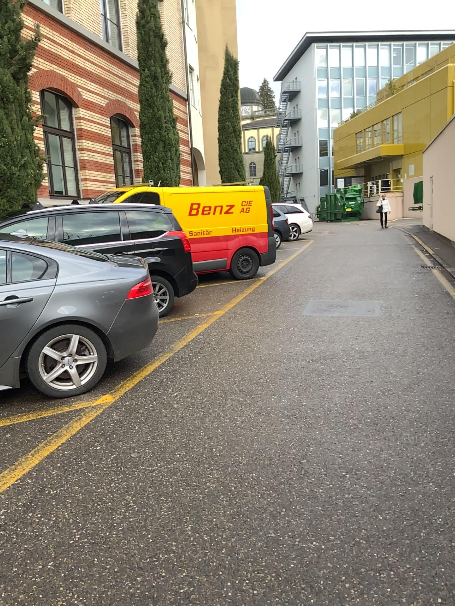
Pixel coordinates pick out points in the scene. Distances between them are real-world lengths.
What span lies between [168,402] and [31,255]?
1.94 metres

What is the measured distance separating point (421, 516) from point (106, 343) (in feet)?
9.40

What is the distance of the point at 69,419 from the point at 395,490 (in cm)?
233

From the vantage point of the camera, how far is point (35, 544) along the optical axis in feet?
7.75

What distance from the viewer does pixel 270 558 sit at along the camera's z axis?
2.22 metres

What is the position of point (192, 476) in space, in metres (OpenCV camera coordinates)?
(-0.20, 1.03, 2.89)

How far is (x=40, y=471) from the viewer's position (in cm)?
302

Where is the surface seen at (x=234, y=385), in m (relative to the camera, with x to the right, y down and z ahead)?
(0.07, 0.76, 4.29)

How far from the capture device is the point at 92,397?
412 cm

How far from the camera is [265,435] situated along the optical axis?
336cm

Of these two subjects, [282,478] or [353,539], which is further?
[282,478]

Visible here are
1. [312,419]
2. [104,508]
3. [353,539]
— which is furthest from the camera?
[312,419]

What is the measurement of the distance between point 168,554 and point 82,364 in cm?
225

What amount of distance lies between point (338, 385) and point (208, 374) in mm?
1162

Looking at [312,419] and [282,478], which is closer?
[282,478]

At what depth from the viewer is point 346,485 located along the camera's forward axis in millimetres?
2734

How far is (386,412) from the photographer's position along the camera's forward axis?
364 centimetres

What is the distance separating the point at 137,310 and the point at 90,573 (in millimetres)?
2554

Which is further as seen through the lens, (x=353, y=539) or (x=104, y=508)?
(x=104, y=508)

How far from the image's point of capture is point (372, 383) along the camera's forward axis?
418 centimetres

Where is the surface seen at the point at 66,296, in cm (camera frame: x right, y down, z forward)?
(-131, 0, 413)

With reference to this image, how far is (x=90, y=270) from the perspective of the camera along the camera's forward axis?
4.71 meters

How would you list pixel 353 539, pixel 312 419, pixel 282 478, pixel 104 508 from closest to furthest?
pixel 353 539, pixel 104 508, pixel 282 478, pixel 312 419
